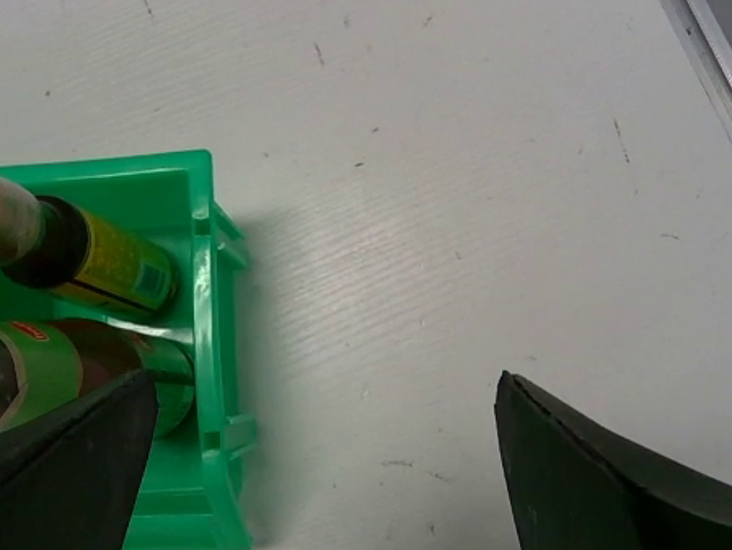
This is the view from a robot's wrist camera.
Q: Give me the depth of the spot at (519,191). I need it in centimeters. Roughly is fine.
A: 35 cm
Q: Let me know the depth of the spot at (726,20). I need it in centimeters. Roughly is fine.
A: 39 cm
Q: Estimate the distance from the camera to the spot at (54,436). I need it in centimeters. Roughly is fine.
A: 10 cm
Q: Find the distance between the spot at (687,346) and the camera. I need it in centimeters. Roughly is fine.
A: 33 cm
